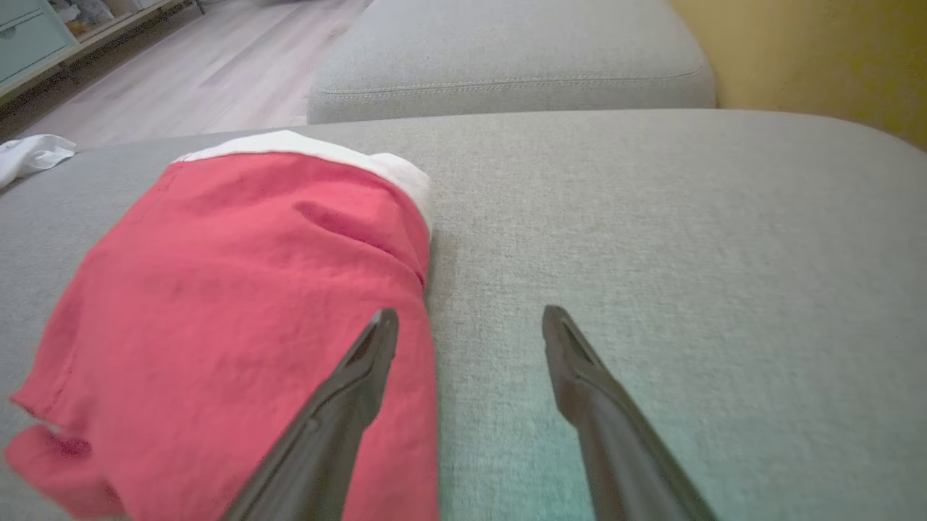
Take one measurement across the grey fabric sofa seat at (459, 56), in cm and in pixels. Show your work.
True size: about 50.4 cm
Opposite edges: (323, 62), (698, 47)
Apparent size = sqrt((698 - 323)^2 + (62 - 47)^2) = 375 px
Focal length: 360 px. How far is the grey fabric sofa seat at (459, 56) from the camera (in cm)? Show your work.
Distance = focal length * true size / apparent size = 360 * 50.4 / 375 = 48.4 cm
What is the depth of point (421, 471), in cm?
12.1
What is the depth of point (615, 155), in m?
0.249
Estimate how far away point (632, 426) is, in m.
0.068
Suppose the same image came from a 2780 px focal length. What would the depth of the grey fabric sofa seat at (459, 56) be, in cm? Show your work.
Distance = focal length * true size / apparent size = 2780 * 50.4 / 375 = 373.6 cm
